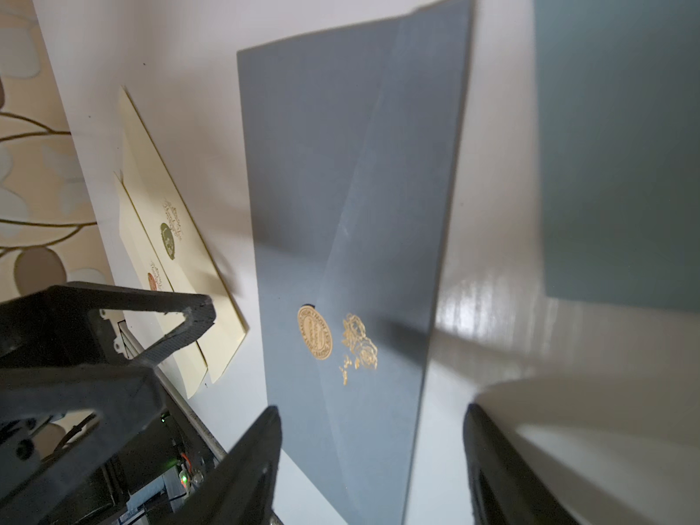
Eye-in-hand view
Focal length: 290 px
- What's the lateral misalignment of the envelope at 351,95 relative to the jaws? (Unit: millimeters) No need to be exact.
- left 6 millimetres
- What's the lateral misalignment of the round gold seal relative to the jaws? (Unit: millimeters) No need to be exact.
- left 27 millimetres
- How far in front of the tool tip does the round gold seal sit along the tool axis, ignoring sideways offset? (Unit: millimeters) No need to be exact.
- 48 millimetres
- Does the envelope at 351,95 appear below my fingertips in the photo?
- no
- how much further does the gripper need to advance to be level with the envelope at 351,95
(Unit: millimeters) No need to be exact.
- 42 millimetres
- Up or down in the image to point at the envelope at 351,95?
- up
